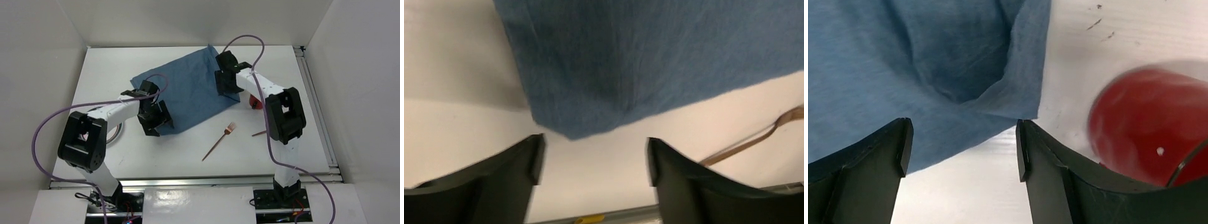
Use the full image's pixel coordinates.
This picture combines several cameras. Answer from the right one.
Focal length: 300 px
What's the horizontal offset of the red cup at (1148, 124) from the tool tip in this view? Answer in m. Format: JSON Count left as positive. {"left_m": -0.100}
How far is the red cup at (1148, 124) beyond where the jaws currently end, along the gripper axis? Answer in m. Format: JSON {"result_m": 0.006}
